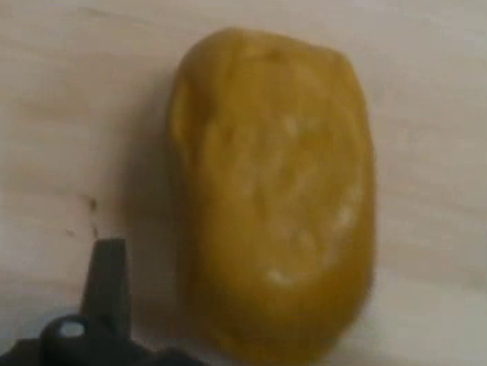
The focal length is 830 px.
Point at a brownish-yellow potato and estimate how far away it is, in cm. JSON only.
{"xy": [269, 124], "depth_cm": 21.2}
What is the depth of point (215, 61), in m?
0.22
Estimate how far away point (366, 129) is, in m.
0.22
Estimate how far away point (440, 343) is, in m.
0.24
